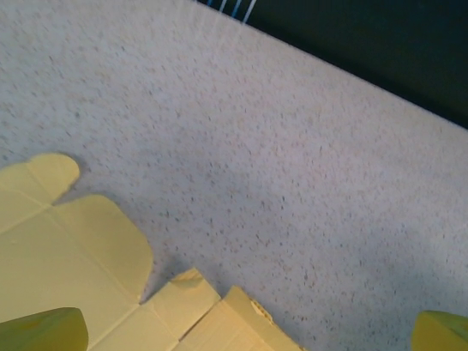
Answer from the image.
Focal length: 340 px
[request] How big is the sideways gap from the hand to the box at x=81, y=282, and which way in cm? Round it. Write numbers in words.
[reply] left: twelve centimetres
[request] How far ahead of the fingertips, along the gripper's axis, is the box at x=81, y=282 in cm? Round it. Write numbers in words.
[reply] twelve centimetres
